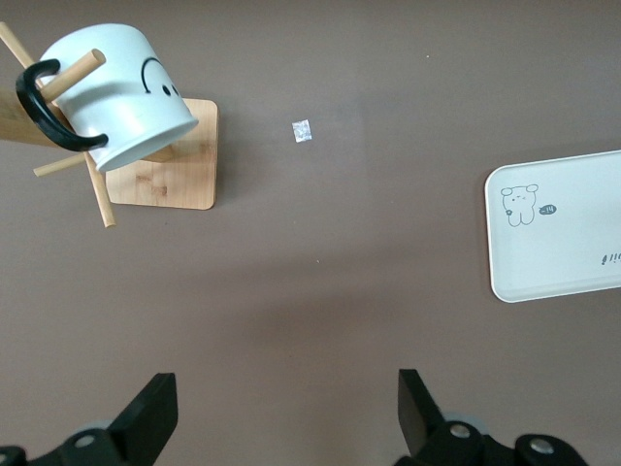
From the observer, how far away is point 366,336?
611 mm

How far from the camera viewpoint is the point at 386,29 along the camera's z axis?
1.792 feet

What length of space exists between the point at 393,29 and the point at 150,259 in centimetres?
50.3

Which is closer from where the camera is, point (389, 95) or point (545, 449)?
point (545, 449)

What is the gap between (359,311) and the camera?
605mm

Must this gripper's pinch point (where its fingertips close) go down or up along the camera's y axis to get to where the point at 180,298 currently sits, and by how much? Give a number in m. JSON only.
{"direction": "down", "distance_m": 0.035}

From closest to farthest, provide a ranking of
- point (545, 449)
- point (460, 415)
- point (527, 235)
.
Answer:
1. point (545, 449)
2. point (527, 235)
3. point (460, 415)

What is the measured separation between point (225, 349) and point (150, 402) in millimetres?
506

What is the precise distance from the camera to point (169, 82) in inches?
12.00

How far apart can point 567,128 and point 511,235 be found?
18.3 cm

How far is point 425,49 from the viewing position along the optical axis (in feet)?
1.810

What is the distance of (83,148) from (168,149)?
0.920 ft

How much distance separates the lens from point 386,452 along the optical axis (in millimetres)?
643

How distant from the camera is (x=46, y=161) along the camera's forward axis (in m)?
0.557

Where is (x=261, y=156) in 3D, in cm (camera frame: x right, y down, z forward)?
(-7.8, -12.1, 56.6)

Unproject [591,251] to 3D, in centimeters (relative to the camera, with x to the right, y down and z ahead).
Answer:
(44.9, 2.4, 60.1)

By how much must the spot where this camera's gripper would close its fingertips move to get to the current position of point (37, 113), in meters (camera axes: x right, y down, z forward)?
(-0.168, -0.142, 0.076)

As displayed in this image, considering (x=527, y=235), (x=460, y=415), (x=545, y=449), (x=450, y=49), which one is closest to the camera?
(x=545, y=449)

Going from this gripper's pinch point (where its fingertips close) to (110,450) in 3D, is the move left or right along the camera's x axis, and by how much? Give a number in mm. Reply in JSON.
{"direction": "left", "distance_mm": 43}

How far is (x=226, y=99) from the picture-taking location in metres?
0.553

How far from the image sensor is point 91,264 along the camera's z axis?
0.581 m

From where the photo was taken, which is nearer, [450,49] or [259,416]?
[450,49]

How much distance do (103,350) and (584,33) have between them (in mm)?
888

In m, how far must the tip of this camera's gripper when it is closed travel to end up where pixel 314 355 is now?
0.468

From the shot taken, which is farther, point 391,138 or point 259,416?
point 259,416

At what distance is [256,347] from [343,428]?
8.14 inches

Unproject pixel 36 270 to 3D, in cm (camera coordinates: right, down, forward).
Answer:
(-43.1, 5.2, 57.9)
